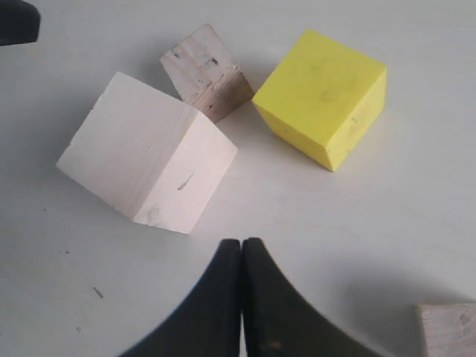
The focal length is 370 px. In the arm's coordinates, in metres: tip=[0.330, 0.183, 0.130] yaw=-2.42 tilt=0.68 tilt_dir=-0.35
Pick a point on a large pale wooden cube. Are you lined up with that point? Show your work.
Large pale wooden cube: pixel (146, 152)
Where the gripper would land if it went straight down: (312, 257)
Error right in the picture ≈ -0.093 m
Error up in the picture ≈ 0.066 m
Picture right, in the arm's axes = (cos(yaw), sin(yaw)) = (cos(-2.42), sin(-2.42)) = (-0.751, -0.661)
Picture up, in the arm's axes = (-sin(yaw), cos(yaw)) = (0.661, -0.751)
Move = error right * picture right + error up * picture up = -0.093 * (-0.751, -0.661) + 0.066 * (0.661, -0.751) = (0.113, 0.012) m
Goal = tip + move = (0.330, 0.183) + (0.113, 0.012) = (0.443, 0.195) m
Length of the move = sqrt(0.113^2 + 0.012^2) = 0.114 m
Lined up (within 0.02 m)? 0.114 >= 0.02, so no
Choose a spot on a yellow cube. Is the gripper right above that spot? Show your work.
Yellow cube: pixel (321, 98)
Where the gripper would land if it went straight down: (312, 257)
Error right in the picture ≈ 0.017 m
Error up in the picture ≈ 0.097 m
Picture right, in the arm's axes = (cos(yaw), sin(yaw)) = (cos(-2.42), sin(-2.42)) = (-0.751, -0.661)
Picture up, in the arm's axes = (-sin(yaw), cos(yaw)) = (0.661, -0.751)
Move = error right * picture right + error up * picture up = 0.017 * (-0.751, -0.661) + 0.097 * (0.661, -0.751) = (0.051, -0.084) m
Goal = tip + move = (0.330, 0.183) + (0.051, -0.084) = (0.381, 0.099) m
Length of the move = sqrt(0.051^2 + (-0.084)^2) = 0.098 m
Lined up (within 0.02 m)? 0.098 >= 0.02, so no
